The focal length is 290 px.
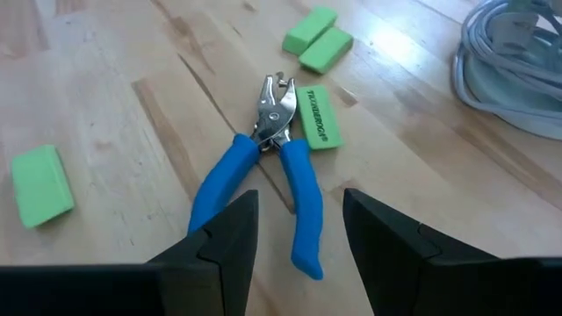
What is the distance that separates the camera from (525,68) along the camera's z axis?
0.563 feet

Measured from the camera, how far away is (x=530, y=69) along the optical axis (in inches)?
6.67

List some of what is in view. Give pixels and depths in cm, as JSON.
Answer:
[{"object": "blue-handled scissors", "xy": [301, 189], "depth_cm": 14.4}]

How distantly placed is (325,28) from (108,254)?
21.8 cm

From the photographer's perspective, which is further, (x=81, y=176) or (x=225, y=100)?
(x=225, y=100)

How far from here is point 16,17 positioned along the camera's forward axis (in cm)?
26.7

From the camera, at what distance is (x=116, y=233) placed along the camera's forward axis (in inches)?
5.79

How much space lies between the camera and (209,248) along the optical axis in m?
0.063

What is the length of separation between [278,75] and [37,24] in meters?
0.236

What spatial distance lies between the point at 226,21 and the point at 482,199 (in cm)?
24.0

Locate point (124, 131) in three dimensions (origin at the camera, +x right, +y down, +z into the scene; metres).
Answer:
(-0.102, -0.016, 0.187)

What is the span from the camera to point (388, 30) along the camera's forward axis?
247mm

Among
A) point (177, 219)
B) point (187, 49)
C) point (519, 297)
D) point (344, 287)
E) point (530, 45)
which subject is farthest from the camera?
point (187, 49)

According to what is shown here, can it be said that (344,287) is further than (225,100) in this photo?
No

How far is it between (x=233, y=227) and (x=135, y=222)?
101mm

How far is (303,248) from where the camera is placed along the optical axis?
0.127 metres

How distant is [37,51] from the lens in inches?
9.34

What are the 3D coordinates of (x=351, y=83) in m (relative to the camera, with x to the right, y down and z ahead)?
(0.053, -0.052, 0.208)
